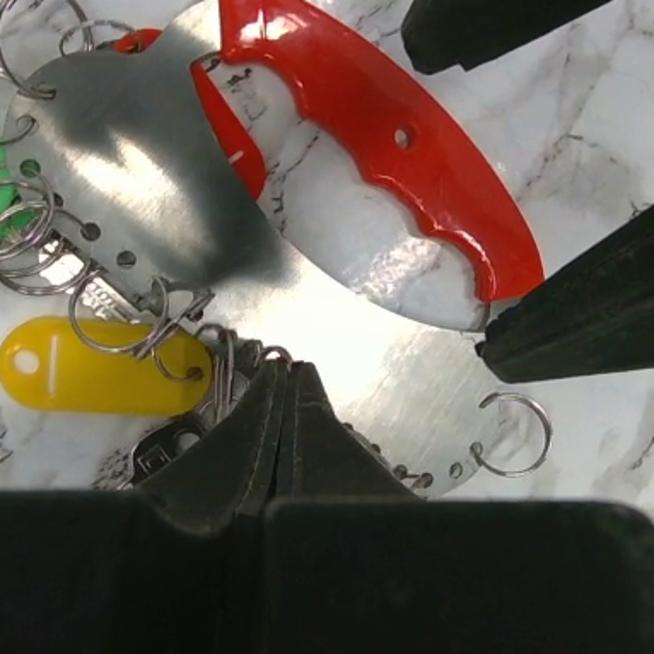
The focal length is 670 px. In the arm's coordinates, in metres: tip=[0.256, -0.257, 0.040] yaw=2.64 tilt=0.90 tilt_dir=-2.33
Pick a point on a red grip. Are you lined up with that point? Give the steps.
Red grip: pixel (410, 149)
Spot straight below the gripper: (263, 364)
Gap right in the picture: about 0.038 m
Gap up in the picture: about 0.056 m
Picture right, in the arm's axes = (cos(yaw), sin(yaw)) = (cos(2.64), sin(2.64)) = (-0.877, 0.481)
Picture up, in the arm's axes = (-sin(yaw), cos(yaw)) = (-0.481, -0.877)
Move = gap right * picture right + gap up * picture up = 0.038 * (-0.877, 0.481) + 0.056 * (-0.481, -0.877) = (-0.060, -0.031) m
Target = tip + move = (0.256, -0.257) + (-0.060, -0.031) = (0.196, -0.288) m
Distance to move = sqrt((-0.060)^2 + (-0.031)^2) = 0.068 m
Lined up (within 0.02 m)? 0.068 >= 0.02, so no
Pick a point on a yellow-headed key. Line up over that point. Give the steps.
Yellow-headed key: pixel (50, 371)
Spot straight below the gripper: (263, 364)
Gap right in the picture: about -0.051 m
Gap up in the picture: about 0.000 m
Picture right, in the arm's axes = (cos(yaw), sin(yaw)) = (cos(2.64), sin(2.64)) = (-0.877, 0.481)
Picture up, in the arm's axes = (-sin(yaw), cos(yaw)) = (-0.481, -0.877)
Move = gap right * picture right + gap up * picture up = -0.051 * (-0.877, 0.481) + 0.000 * (-0.481, -0.877) = (0.045, -0.025) m
Target = tip + move = (0.256, -0.257) + (0.045, -0.025) = (0.301, -0.282) m
Distance to move = sqrt(0.045^2 + (-0.025)^2) = 0.051 m
Already lined up (within 0.02 m)? 0.051 >= 0.02, so no
